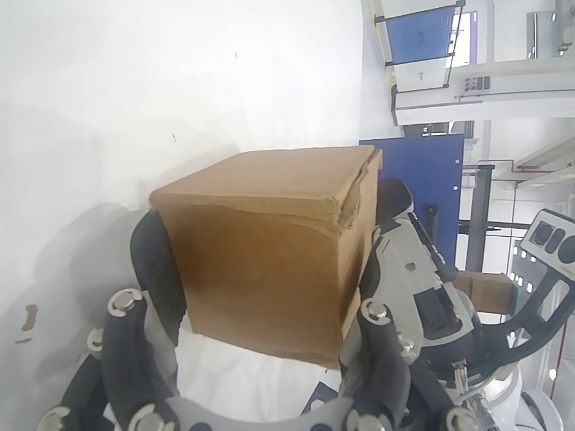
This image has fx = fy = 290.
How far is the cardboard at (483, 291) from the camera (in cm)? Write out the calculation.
Real span: about 9.3 cm
Edges: (482, 312), (485, 273)
Span in the image = sqrt((485 - 482)^2 + (312 - 273)^2) = 39 px
Distance from the camera = focal length * real span / span in the image = 290 * 9.3 / 39 = 69.2 cm
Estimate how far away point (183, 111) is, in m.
0.142
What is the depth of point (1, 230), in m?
0.080
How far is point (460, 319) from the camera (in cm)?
18.8
